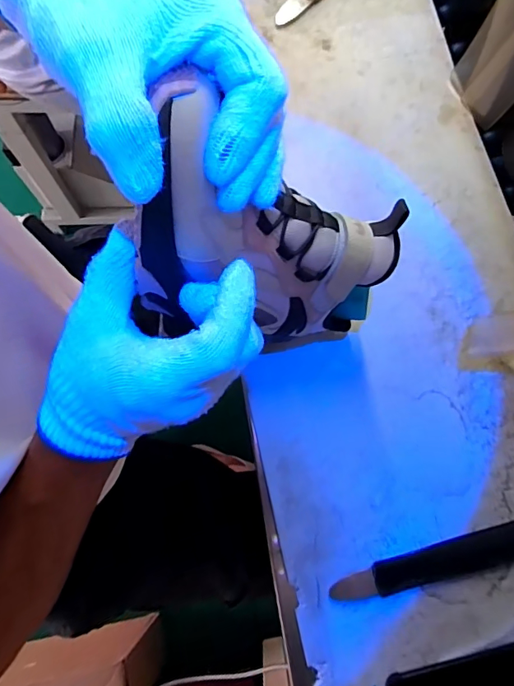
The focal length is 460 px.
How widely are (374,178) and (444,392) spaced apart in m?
0.232

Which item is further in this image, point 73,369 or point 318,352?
point 318,352

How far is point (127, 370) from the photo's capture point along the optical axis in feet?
0.807

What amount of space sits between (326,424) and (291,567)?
0.121 m

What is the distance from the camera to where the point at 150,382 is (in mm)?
242

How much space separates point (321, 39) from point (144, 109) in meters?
0.427

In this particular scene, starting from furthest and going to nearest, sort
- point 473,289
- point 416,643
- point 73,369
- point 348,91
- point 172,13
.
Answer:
point 348,91 → point 473,289 → point 416,643 → point 73,369 → point 172,13

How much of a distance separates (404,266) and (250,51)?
0.286 m

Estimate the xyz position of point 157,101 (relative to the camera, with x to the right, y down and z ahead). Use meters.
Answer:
(-0.047, -0.114, 0.218)

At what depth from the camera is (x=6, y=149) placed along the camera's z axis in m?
0.969

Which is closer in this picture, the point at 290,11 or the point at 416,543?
the point at 416,543

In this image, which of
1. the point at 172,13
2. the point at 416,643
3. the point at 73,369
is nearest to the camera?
the point at 172,13

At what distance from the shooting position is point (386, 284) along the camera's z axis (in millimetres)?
443

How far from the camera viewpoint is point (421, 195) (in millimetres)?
468

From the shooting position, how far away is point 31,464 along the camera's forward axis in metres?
0.309

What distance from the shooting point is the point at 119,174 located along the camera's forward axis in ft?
0.703

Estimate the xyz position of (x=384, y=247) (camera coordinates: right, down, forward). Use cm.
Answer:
(8.9, -6.7, 31.9)

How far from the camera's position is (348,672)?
1.166 ft

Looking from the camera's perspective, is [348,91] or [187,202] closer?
[187,202]

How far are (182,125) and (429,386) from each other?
1.020 ft

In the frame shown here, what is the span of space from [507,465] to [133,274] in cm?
35.1

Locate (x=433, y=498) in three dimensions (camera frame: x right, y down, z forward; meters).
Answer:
(0.153, 0.134, 0.393)

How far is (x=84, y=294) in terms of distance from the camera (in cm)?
26.8
